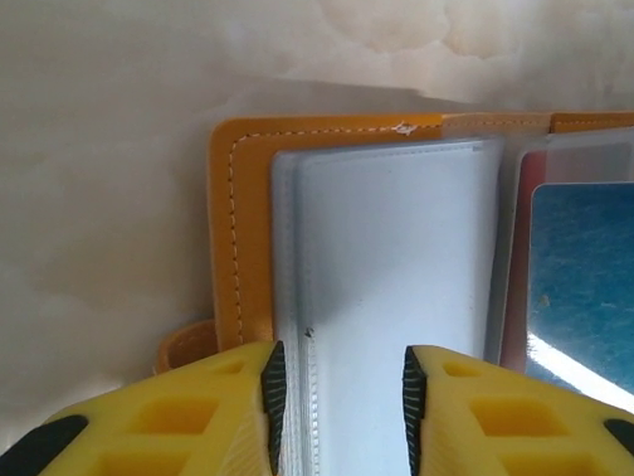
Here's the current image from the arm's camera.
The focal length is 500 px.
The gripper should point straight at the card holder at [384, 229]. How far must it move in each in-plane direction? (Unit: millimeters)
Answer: right: 8 millimeters, up: 16 millimeters
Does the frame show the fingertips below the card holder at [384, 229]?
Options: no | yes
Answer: yes
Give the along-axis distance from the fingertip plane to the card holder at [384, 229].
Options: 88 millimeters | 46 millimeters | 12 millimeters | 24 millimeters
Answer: 24 millimeters
